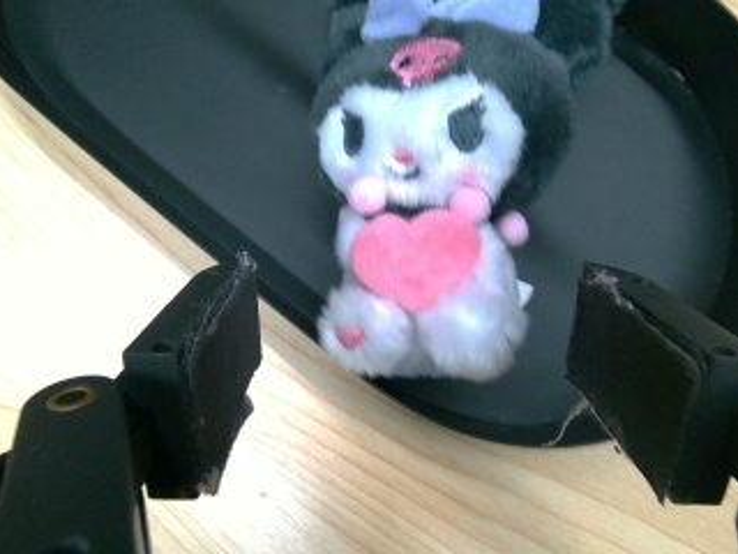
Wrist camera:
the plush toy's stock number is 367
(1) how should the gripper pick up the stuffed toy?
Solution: close the jaws gently around the sides of its soft body and lift slowly so it doesn't get squashed or slip out.
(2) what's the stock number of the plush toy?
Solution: the plush toy's stock number is 367.
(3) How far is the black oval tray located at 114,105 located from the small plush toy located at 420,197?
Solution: The actual distance between the black oval tray located at 114,105 and the small plush toy located at 420,197 is close to 4.9 inches.
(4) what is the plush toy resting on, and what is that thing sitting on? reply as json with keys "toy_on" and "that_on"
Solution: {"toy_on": "black tray", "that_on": "light wooden surface"}
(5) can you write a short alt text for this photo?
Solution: a black and white plush character holding a pink heart lies in a black tray between two gripper jaws.
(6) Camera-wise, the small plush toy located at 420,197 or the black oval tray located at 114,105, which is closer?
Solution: Of the two, the small plush toy located at 420,197 and the black oval tray located at 114,105, the one nearest the camera is the small plush toy.
